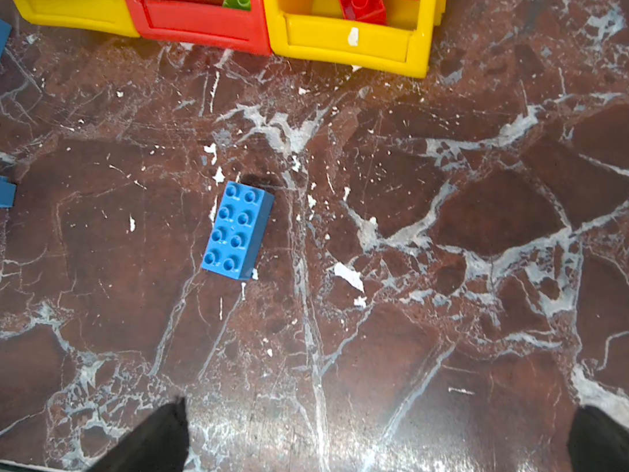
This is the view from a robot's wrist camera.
(1) Does the camera see the surface at [583, 29] from a shorter distance than the surface at [17, 28]?
Solution: yes
(2) The marble tabletop at pixel [613, 211] is it farther from camera than the surface at [112, 64]?
Solution: no
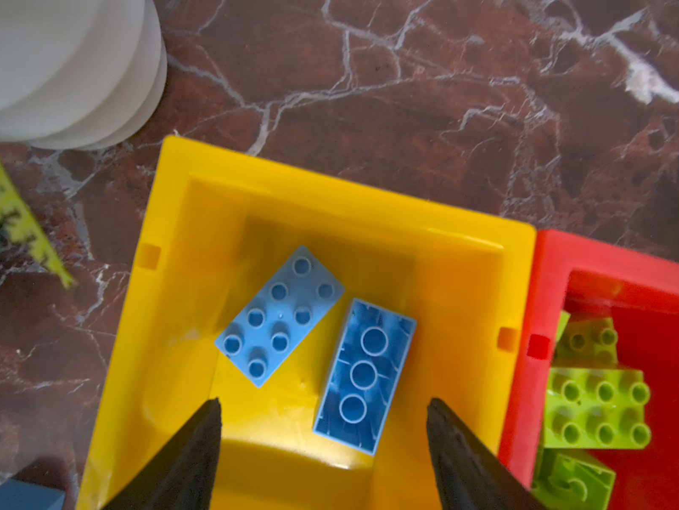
(3) Does the camera see the surface at [94, 180] from a shorter distance than the surface at [152, 348]?
Solution: no
(4) The surface at [402, 284] is it farther from camera than the paler blue brick at pixel [279, 315]?
Solution: yes
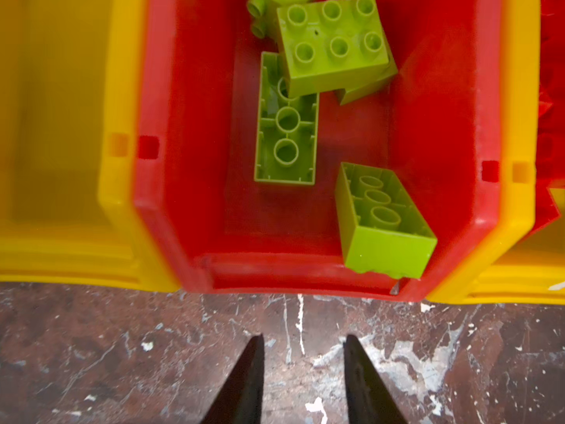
(5) Does the camera see the adjoining yellow bin at pixel [518, 90] from a shorter distance than the surface at [512, 409]?
Solution: yes
(6) The surface at [124, 5] is it farther from camera than the surface at [173, 379]?
Solution: no
